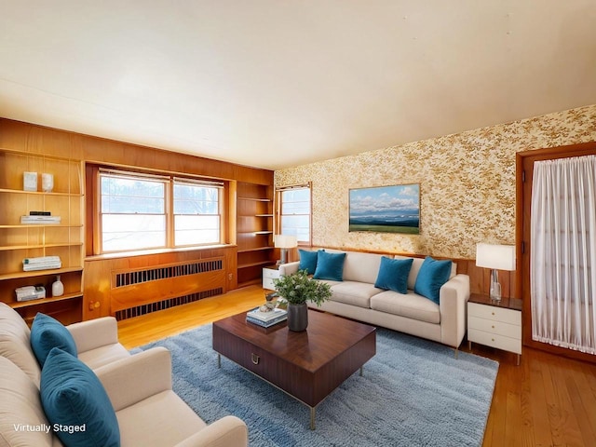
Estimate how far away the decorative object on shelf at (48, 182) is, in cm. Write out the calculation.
Edge pixels: (47, 173), (47, 192)
True span ~ 22.8 cm
Span in the image = 192 - 173 = 19 px
Focal length ~ 270 px
Distance = focal length * true span / span in the image = 270 * 22.8 / 19 = 324.0 cm
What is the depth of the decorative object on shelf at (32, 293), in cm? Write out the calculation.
Edge pixels: (15, 295), (45, 291)
True span ~ 34.7 cm
Span in the image = sqrt((45 - 15)**2 + (295 - 291)**2) = 30 px
Distance = focal length * true span / span in the image = 270 * 34.7 / 30 = 312.3 cm
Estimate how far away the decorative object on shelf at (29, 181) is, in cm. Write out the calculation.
Edge pixels: (30, 171), (30, 191)
True span ~ 22.4 cm
Span in the image = 191 - 171 = 20 px
Distance = focal length * true span / span in the image = 270 * 22.4 / 20 = 302.4 cm
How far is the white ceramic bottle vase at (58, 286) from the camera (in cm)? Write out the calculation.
Edge pixels: (58, 275), (58, 296)
True span ~ 25.8 cm
Span in the image = 296 - 275 = 21 px
Distance = focal length * true span / span in the image = 270 * 25.8 / 21 = 331.7 cm
